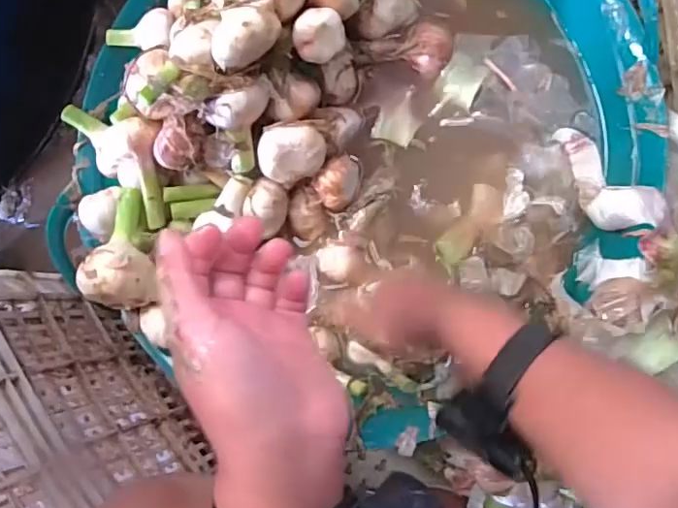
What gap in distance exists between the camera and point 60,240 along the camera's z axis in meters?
0.53

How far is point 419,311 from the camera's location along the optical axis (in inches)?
15.58

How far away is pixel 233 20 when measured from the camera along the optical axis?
437 millimetres

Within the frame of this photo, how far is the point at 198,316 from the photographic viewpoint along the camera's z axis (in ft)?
0.79

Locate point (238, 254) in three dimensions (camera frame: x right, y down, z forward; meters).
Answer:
(-0.052, 0.001, 0.307)

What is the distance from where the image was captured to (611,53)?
1.521ft

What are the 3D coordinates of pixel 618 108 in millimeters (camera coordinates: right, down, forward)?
(247, -130, 480)

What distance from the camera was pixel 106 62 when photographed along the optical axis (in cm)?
56.7

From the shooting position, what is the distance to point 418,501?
235 mm

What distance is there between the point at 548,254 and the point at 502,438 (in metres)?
0.22

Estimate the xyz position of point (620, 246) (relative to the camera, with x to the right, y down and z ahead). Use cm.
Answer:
(24.5, -0.5, 48.0)

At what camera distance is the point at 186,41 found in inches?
18.09

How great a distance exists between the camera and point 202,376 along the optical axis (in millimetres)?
236
